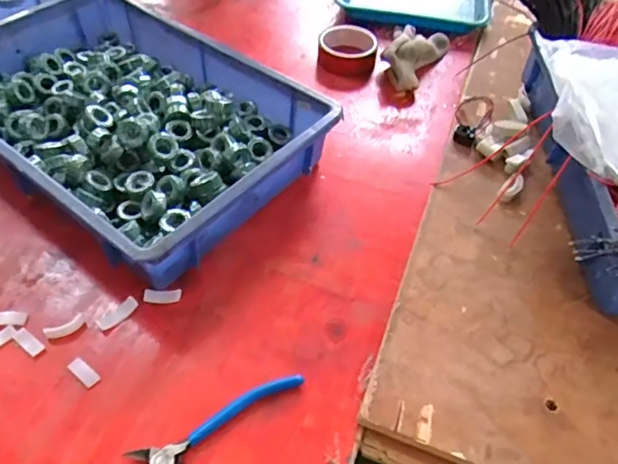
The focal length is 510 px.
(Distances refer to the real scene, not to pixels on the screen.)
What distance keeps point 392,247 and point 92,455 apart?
0.34 m

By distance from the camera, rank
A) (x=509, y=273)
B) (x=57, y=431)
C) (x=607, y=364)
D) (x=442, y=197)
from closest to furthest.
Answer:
(x=57, y=431) < (x=607, y=364) < (x=509, y=273) < (x=442, y=197)

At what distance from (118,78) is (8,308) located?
1.007 ft

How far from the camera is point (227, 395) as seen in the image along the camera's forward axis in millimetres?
444

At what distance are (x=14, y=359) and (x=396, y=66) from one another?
1.899 ft

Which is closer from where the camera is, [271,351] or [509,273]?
[271,351]

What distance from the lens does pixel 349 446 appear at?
0.42m

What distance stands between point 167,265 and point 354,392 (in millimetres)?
206

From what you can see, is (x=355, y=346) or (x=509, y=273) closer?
(x=355, y=346)

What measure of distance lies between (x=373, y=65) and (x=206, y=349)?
19.85 inches

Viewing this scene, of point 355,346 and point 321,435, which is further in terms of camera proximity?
point 355,346

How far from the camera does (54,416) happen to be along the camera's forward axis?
418 mm

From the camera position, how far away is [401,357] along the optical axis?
45.4cm

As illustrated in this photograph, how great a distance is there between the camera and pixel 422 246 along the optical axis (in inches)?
21.43

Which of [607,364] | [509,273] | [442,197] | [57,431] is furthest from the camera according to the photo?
[442,197]

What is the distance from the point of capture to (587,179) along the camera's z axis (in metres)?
0.52

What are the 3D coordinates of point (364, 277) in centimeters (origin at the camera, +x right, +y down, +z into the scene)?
(5.7, 4.6, 52.8)

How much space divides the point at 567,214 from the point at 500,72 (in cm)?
28.7

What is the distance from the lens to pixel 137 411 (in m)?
0.43

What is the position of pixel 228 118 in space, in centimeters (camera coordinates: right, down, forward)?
(-9.3, -13.1, 59.7)

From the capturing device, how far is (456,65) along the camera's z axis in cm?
78.9

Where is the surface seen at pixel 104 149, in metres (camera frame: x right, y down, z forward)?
(-0.224, -0.090, 0.562)

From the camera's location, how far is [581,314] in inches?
19.65
